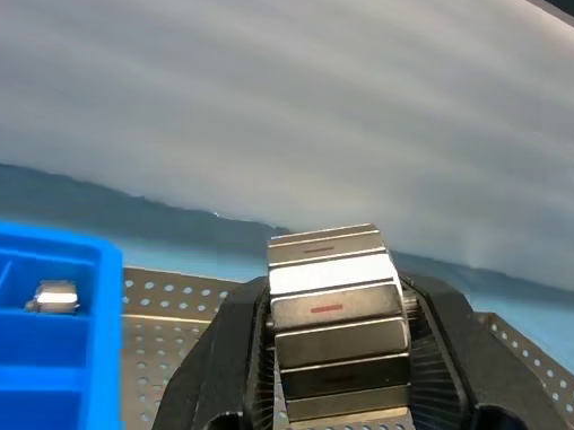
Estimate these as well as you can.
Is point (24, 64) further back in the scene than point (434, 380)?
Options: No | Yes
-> Yes
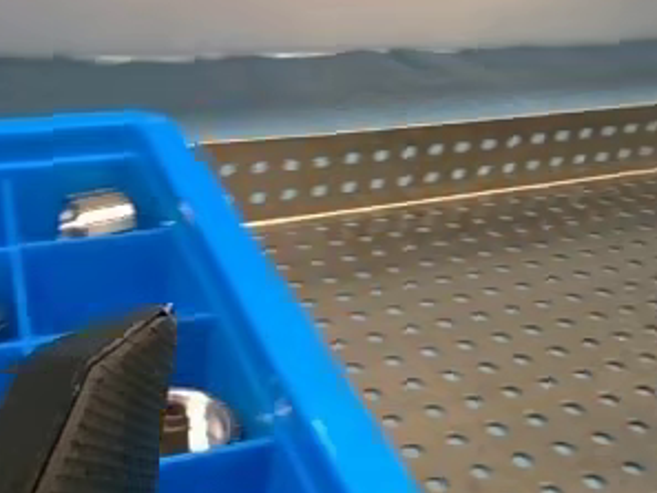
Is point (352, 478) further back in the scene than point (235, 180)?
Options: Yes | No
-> No
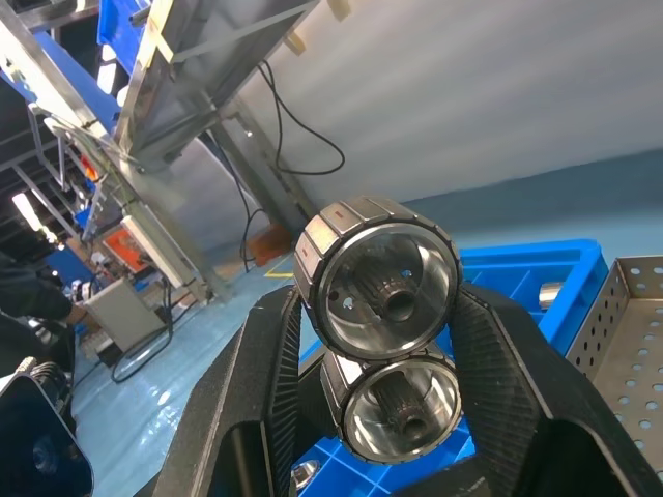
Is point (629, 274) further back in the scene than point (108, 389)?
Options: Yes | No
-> No
